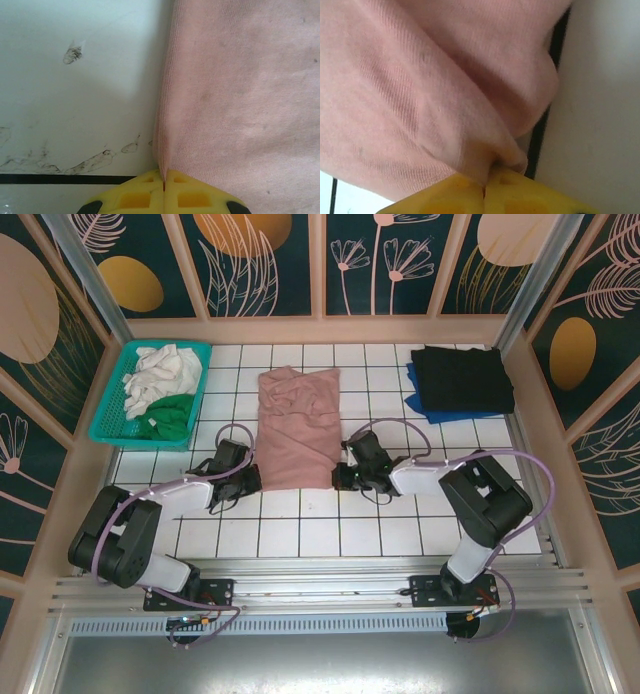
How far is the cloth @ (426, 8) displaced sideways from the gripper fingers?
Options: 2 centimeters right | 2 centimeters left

2 centimeters left

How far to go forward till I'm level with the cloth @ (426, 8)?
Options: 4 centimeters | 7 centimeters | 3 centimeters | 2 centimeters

4 centimeters

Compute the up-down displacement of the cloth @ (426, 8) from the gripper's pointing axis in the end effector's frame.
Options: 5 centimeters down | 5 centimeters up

5 centimeters up

